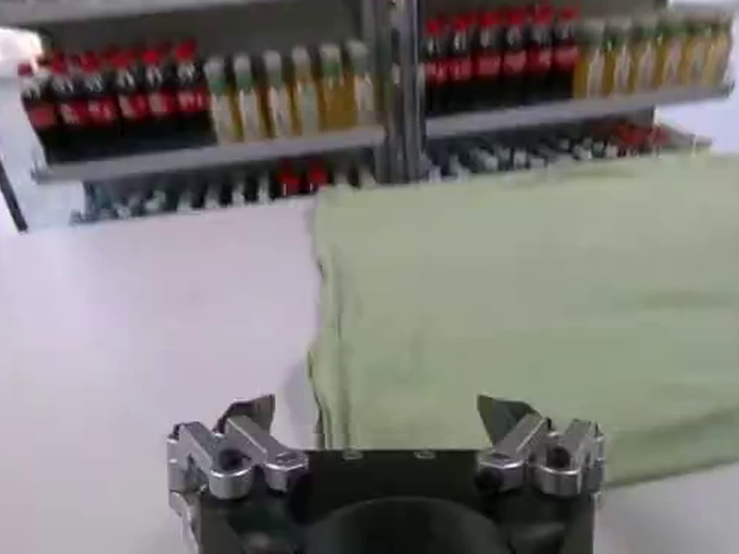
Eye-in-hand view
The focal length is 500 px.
Q: camera to the shelves at (212, 104) longer than camera to the green shirt at (590, 285)?
A: No
B: Yes
A: B
Q: distance from camera to the surface at (480, 202)?
A: 5.1 in
B: 22.9 in
C: 10.8 in
D: 2.4 in
A: B
Q: How far from the camera would you say the surface at (526, 286) is?
A: 16.4 in
B: 29.6 in
A: A
Q: Depth estimate for the surface at (614, 122), please.
A: 33.5 in
B: 62.7 in
A: B
Q: How much farther away does the surface at (560, 71) sit than the surface at (119, 232)?
A: 64.0 in
B: 30.5 in
C: 134.1 in
D: 281.4 in
A: B
